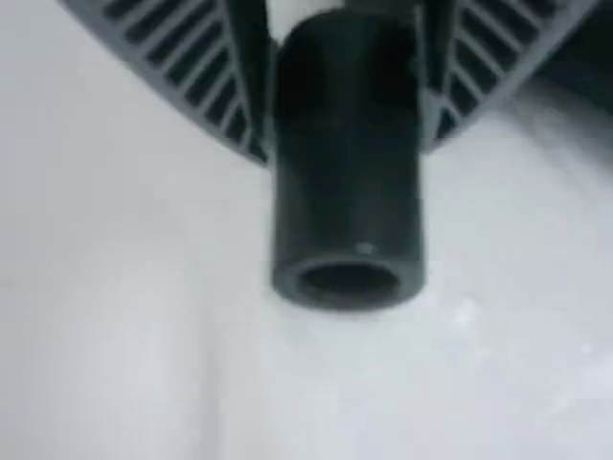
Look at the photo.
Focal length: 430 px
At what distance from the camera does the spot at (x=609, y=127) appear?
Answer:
From where the picture was taken, the spot at (x=609, y=127) is about 14.5 centimetres away.
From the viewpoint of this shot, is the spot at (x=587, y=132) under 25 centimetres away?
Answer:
yes
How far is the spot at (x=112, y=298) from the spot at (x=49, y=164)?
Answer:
The direct distance between the spot at (x=112, y=298) and the spot at (x=49, y=164) works out to 4.9 centimetres.
